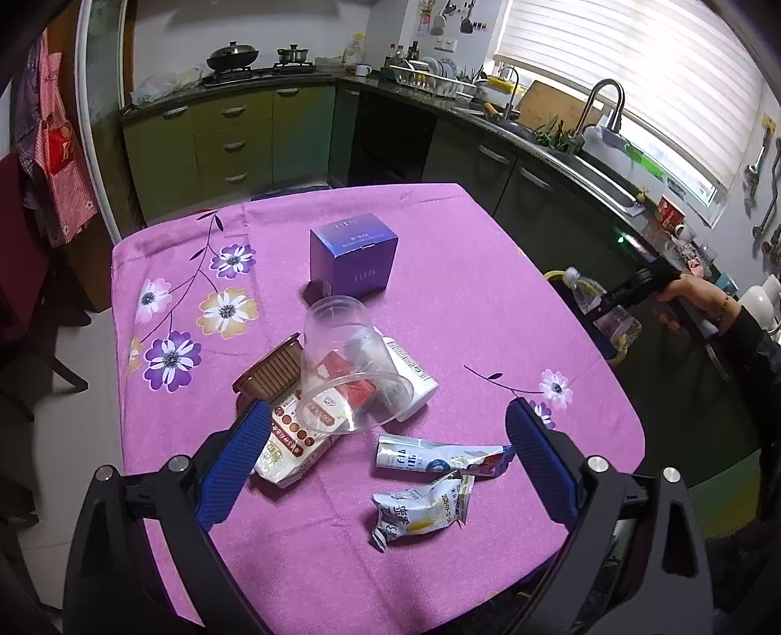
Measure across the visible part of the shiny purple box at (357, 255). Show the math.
Physical span ≈ 9.1 cm
Endpoints: (310, 255), (394, 255)
Span in the image = 394 - 310 = 84 px
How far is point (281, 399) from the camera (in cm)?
22.0
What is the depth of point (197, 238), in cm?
35.6
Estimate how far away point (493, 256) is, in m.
0.452
